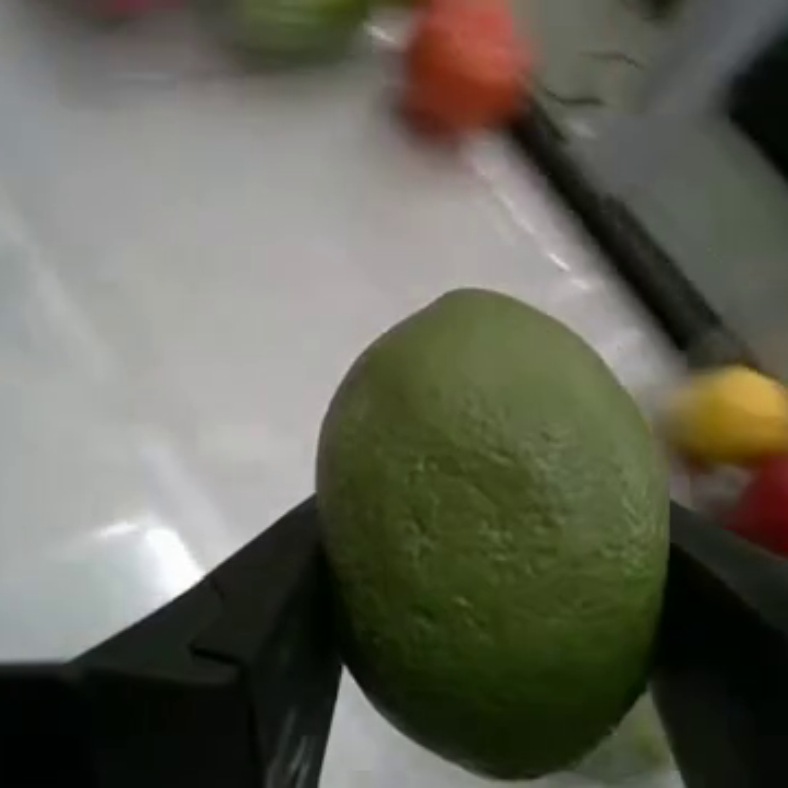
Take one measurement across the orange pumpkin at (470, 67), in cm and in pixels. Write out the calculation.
Real size: about 6.9 cm
Endpoints: (406, 67), (526, 67)
Size in pixels = 526 - 406 = 120 px
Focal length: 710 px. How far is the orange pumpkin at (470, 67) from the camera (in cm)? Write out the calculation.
Depth = focal length * real size / size in pixels = 710 * 6.9 / 120 = 40.8 cm
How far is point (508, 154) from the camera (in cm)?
45.2
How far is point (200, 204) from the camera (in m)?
0.34
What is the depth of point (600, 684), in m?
0.08
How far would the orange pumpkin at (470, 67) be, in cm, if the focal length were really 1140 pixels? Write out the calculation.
Depth = focal length * real size / size in pixels = 1140 * 6.9 / 120 = 65.5 cm
